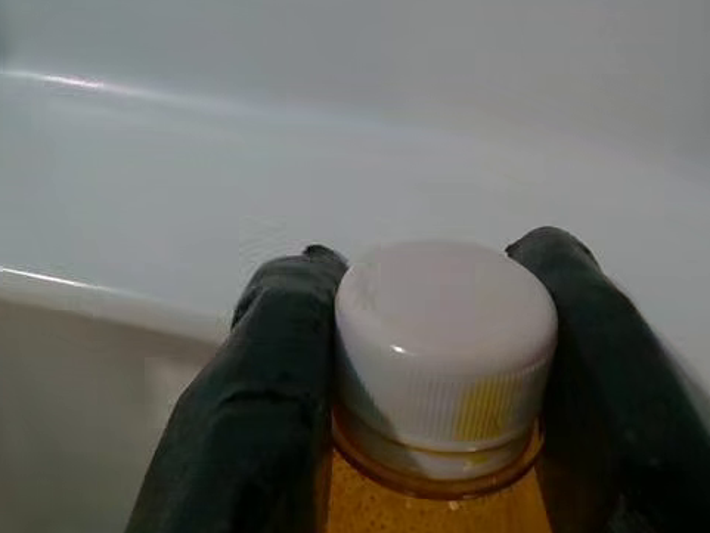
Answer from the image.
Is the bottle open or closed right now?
It's closed, with the cap on.
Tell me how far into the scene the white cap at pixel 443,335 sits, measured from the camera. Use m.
Somewhere near 0.068 m.
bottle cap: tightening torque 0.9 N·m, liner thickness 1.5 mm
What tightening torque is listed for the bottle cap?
0.9 N·m
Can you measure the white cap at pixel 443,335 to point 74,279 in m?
Roughly 0.081 m.
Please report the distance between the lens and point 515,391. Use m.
Close to 0.068 m.
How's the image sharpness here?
A bit soft and grainy
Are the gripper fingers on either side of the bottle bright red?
No, they're dark, nearly black
